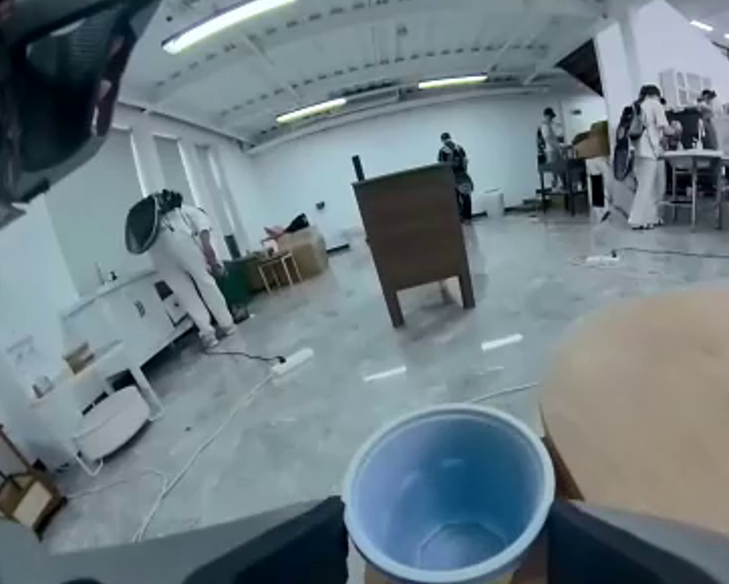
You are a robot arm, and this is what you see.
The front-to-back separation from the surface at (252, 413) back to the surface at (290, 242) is 3.11 meters.
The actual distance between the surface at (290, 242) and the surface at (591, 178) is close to 4.09 meters.
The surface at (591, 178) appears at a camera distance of 3.17 meters.
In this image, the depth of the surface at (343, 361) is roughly 1.42 meters.
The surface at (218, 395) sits 1.52 meters from the camera.
